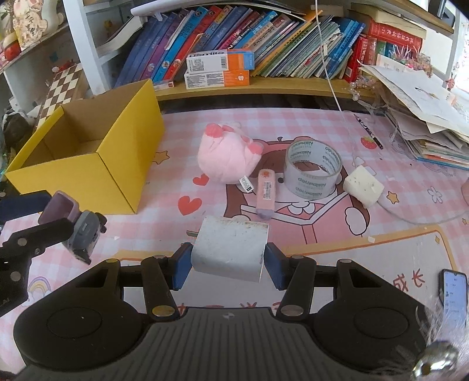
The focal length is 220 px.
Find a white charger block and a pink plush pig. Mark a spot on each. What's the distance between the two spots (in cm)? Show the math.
White charger block: at (360, 184), depth ≈ 26.6 cm
Pink plush pig: at (228, 155), depth ≈ 27.0 cm
Offset in the image plane ≈ 18.8 cm
Depth offset = 27.0 − 26.6 = 0.4 cm
Distance = √(offset in the image plane² + depth offset²) = √(18.8² + 0.4²) = 18.8 cm
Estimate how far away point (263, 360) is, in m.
0.038
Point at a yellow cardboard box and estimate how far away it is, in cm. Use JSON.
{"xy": [106, 144], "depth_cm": 22.1}
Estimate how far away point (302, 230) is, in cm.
26.3
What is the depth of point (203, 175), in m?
0.335
